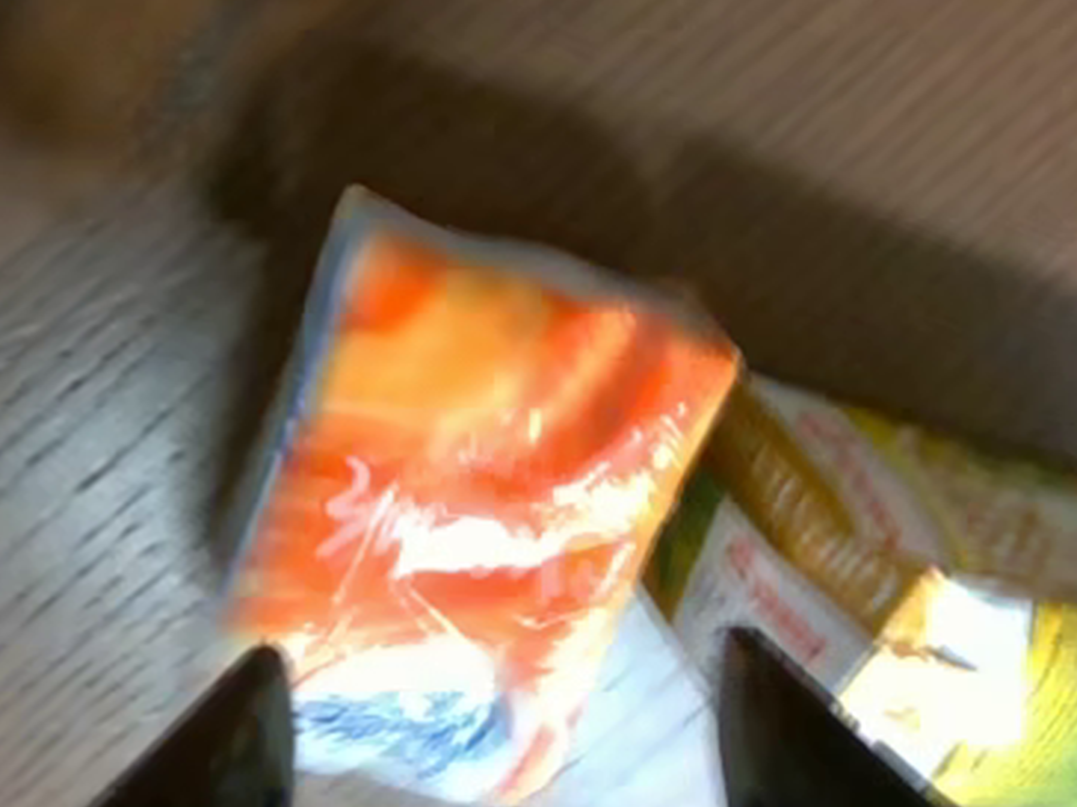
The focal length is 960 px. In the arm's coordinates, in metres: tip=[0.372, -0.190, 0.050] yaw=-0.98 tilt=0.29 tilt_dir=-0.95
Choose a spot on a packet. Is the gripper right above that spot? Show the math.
Packet: pixel (504, 385)
Going straight down, the gripper lands at: (430, 585)
Offset right in the image ≈ 0.009 m
Offset up in the image ≈ 0.025 m
Image right, in the arm's axes = (cos(yaw), sin(yaw)) = (cos(-0.98), sin(-0.98)) = (0.557, -0.830)
Image up, in the arm's axes = (-sin(yaw), cos(yaw)) = (0.830, 0.557)
Move = offset right × image right + offset up × image up = 0.009 × (0.557, -0.830) + 0.025 × (0.830, 0.557) = (0.026, 0.006) m
Target = tip + move = (0.372, -0.190) + (0.026, 0.006) = (0.398, -0.184) m
Distance to move = √(0.026² + 0.006²) = 0.027 m
Lined up (within 0.02 m)? 0.027 ≥ 0.02, so no
